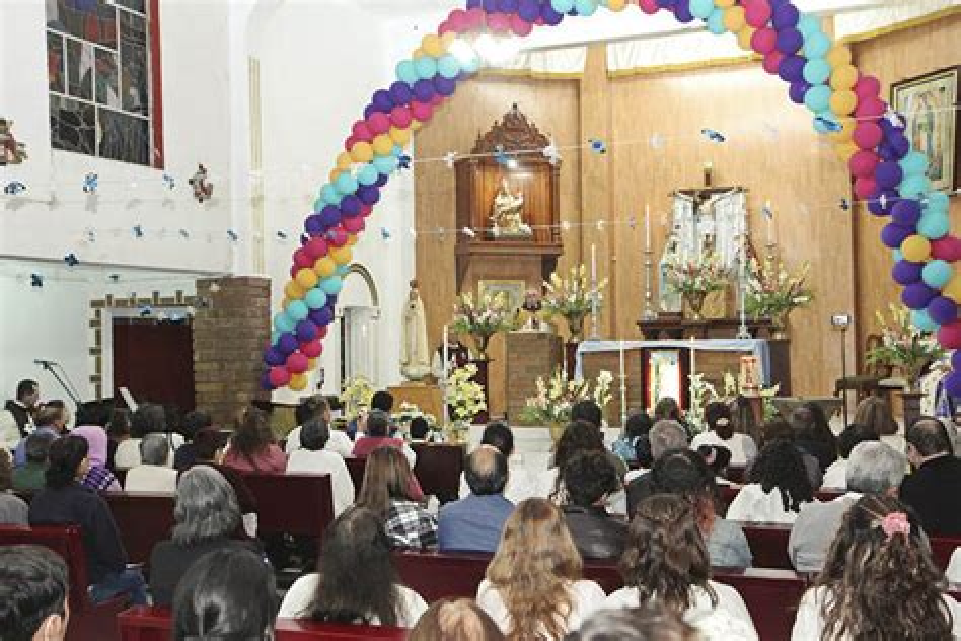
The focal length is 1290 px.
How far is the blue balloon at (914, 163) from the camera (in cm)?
1075.8
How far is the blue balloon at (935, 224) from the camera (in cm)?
1057.0
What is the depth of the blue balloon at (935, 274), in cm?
1050.0
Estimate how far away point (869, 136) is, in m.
10.898
